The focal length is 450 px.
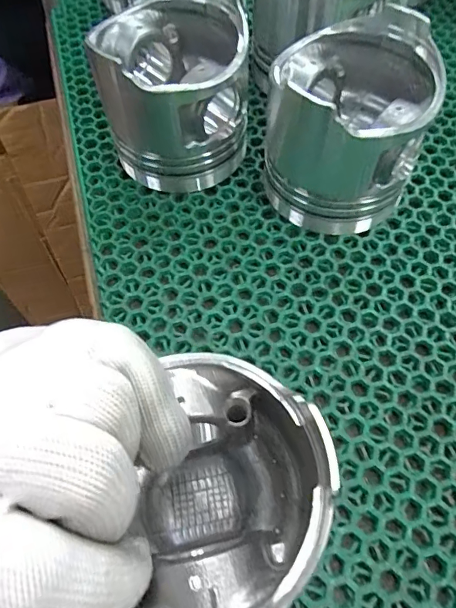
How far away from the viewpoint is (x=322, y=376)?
237mm

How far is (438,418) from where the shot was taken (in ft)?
0.731

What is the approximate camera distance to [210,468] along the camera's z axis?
0.663 ft

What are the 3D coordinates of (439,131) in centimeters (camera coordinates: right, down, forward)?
(15.2, -12.4, 32.1)

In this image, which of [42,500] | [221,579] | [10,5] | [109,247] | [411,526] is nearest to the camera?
[42,500]

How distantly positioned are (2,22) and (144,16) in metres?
0.460

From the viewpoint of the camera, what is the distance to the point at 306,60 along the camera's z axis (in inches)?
9.91

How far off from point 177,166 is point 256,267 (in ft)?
0.265

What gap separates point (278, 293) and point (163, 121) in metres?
0.118

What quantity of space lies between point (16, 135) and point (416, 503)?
1.903 ft

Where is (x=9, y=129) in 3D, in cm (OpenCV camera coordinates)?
(-26.6, -21.3, 55.1)

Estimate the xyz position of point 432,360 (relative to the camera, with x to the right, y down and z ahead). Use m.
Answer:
(0.109, 0.030, 0.238)

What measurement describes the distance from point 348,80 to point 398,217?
90 millimetres

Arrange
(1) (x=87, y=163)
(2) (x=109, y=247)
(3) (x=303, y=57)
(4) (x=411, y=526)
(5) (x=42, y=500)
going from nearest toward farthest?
1. (5) (x=42, y=500)
2. (4) (x=411, y=526)
3. (3) (x=303, y=57)
4. (2) (x=109, y=247)
5. (1) (x=87, y=163)

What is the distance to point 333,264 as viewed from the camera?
0.270 metres

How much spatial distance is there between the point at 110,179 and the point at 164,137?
0.060 m

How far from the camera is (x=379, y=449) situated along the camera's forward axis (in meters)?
0.217

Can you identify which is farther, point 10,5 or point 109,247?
point 10,5

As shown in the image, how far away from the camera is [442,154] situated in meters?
0.310

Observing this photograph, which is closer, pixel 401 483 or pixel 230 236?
pixel 401 483

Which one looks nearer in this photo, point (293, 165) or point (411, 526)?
point (411, 526)

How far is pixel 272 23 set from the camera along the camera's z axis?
1.022 feet

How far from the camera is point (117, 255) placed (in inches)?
10.93
